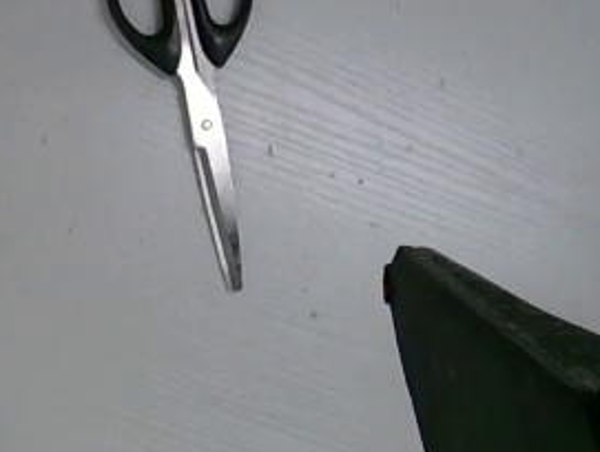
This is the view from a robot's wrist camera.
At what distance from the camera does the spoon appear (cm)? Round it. no spoon in view
